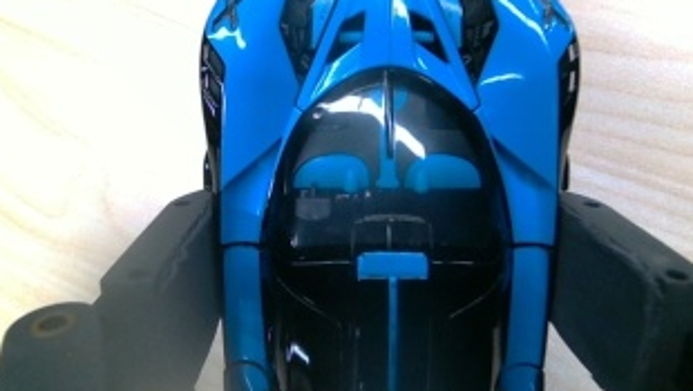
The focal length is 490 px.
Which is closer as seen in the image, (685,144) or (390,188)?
(390,188)

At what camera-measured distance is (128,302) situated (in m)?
0.06

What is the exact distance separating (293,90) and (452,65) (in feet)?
0.09

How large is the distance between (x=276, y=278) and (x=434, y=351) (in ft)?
0.09

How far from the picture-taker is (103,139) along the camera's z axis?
17.5 cm

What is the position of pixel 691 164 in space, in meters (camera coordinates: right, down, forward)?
(0.100, -0.009, 0.142)

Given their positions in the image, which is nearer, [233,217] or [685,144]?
[233,217]

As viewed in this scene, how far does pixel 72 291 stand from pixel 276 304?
4.33 inches

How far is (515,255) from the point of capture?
0.264ft

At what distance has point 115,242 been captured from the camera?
16.1 cm

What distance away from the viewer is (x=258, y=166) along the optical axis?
0.267 ft

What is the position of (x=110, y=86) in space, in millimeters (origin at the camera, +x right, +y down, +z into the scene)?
(-90, -42, 182)

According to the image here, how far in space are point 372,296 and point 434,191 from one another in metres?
0.02

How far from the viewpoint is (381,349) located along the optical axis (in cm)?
7.7

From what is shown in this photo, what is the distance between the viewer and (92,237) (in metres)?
0.16

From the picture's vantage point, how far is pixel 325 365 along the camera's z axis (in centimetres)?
7.9

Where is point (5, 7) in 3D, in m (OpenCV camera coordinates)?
(-0.147, -0.081, 0.204)

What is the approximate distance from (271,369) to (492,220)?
0.04 meters

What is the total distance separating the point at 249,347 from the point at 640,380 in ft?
0.19

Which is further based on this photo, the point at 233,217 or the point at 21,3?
the point at 21,3

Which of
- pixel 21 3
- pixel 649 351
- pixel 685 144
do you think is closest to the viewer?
pixel 649 351

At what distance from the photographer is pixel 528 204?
80mm

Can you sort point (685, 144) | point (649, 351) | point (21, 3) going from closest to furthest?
point (649, 351)
point (685, 144)
point (21, 3)
